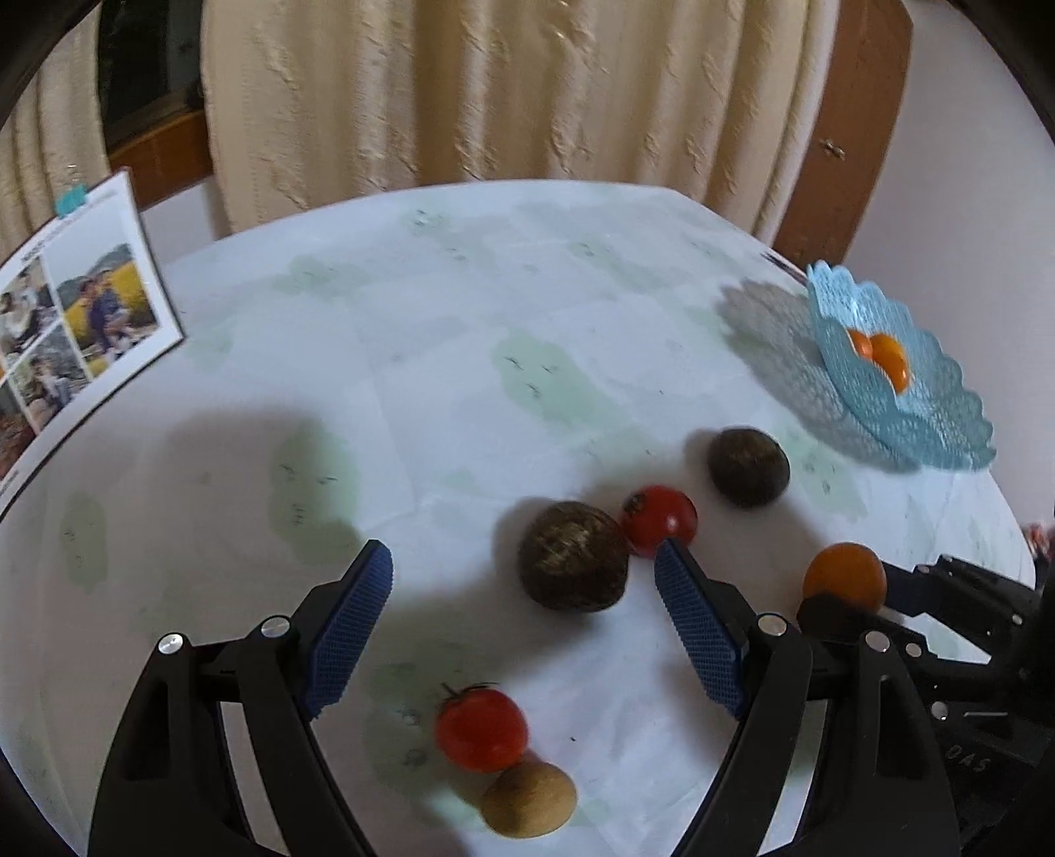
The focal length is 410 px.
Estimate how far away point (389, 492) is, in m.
0.16
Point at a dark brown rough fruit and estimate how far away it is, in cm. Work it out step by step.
Pixel: (573, 558)
Opposite edges: (517, 552), (628, 559)
Size in pixels = √((628 − 517)² + (559 − 552)²) = 111 px
True size ≈ 3.7 cm
Distance = focal length × true size ÷ size in pixels = 410 × 3.7 ÷ 111 = 13.7 cm
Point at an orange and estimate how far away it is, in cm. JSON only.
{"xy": [844, 569], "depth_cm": 10.7}
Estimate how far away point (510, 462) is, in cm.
17.2
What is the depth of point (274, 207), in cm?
43.1
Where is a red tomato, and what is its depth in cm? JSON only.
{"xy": [481, 730], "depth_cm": 8.9}
